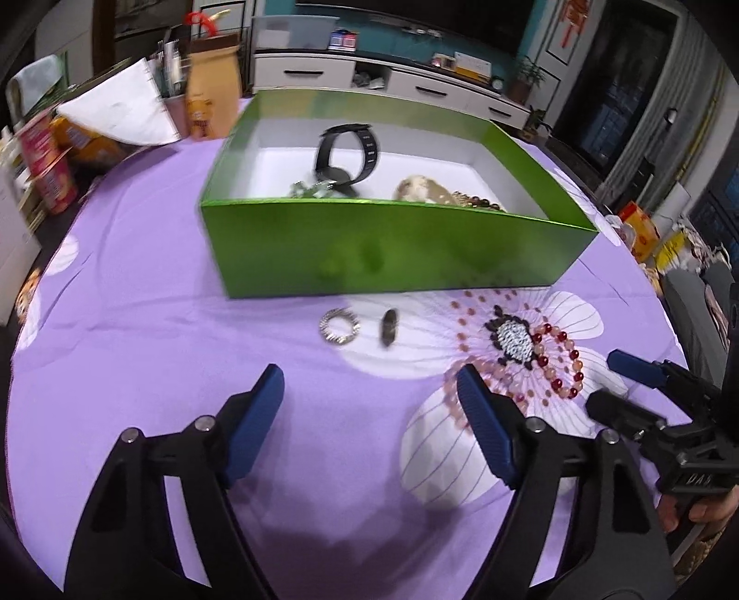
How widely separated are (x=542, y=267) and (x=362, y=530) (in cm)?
21.9

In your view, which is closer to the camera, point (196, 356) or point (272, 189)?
point (196, 356)

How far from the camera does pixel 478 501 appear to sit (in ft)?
0.382

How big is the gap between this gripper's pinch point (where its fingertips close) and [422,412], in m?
0.045

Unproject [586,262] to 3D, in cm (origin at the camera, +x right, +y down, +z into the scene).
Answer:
(27.2, -3.8, 27.7)

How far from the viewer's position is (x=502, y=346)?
18.1 cm

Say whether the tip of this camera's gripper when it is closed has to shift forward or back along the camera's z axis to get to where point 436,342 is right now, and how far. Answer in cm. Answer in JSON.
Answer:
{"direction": "forward", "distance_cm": 4.2}

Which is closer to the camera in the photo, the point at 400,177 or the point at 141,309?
the point at 141,309

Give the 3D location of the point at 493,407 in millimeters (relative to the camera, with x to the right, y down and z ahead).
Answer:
(41, 38, 82)

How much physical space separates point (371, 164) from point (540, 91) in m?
2.758

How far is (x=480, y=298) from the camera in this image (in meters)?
0.202

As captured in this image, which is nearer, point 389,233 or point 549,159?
point 389,233

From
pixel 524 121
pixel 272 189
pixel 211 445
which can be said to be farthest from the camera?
pixel 524 121

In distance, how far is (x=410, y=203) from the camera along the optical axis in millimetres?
128

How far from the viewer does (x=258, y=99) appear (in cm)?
21.5

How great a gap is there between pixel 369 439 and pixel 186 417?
9.7 cm

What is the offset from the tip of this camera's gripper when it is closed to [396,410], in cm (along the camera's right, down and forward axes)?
(1.5, 2.8, 1.3)

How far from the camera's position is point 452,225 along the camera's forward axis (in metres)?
0.144

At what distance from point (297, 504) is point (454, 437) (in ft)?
0.299

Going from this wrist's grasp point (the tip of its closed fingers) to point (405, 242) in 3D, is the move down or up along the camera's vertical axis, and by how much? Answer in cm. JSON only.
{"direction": "up", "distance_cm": 6.1}

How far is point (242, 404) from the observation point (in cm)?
8.1

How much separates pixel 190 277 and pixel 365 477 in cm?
16.2

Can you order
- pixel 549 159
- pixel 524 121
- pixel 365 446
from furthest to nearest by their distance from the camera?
pixel 524 121 > pixel 549 159 > pixel 365 446

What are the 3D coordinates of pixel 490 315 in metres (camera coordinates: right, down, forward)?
(0.089, 0.017, 0.195)

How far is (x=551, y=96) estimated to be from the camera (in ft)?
5.767

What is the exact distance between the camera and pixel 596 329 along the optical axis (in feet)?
0.696

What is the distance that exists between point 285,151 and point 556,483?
1.085 ft
